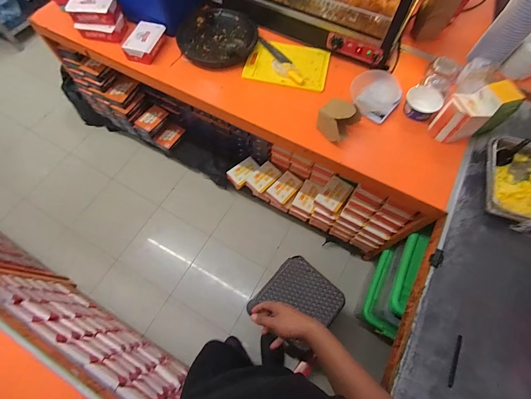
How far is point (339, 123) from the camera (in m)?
0.928
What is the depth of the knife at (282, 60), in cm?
118.6
